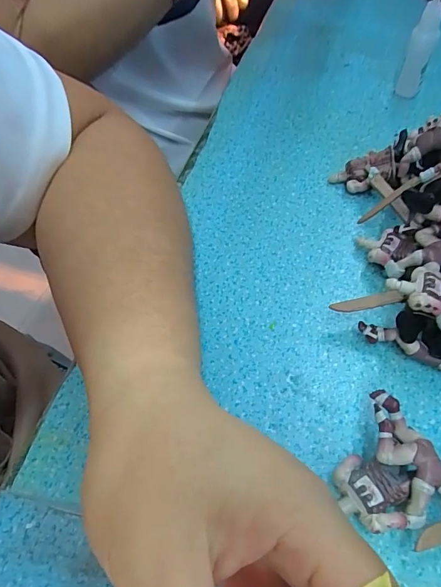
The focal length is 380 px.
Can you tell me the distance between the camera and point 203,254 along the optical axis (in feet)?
0.91

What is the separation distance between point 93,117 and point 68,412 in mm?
173

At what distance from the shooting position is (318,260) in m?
0.26

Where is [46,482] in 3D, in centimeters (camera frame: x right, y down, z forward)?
(-8.7, 9.8, 19.1)

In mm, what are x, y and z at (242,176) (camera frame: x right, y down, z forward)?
(21, -89, 323)

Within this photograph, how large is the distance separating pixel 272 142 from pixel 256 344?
7.77 inches

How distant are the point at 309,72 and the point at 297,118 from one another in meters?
0.07

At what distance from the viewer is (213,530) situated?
9.5 cm

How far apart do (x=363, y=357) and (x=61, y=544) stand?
0.604 ft

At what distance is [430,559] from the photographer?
0.492ft

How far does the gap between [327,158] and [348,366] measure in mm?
189

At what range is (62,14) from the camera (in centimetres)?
34.7

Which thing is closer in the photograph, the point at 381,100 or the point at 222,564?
the point at 222,564

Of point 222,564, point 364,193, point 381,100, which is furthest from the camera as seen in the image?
point 381,100

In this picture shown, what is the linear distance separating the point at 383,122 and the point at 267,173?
0.405 ft

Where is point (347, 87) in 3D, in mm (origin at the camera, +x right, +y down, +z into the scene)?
(123, -187, 379)

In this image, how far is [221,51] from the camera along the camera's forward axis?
526 millimetres

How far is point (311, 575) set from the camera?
0.09m

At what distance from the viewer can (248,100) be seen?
39.0 cm

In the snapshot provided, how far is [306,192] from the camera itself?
1.001 feet

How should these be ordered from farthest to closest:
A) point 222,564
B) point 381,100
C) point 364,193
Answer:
point 381,100 > point 364,193 > point 222,564
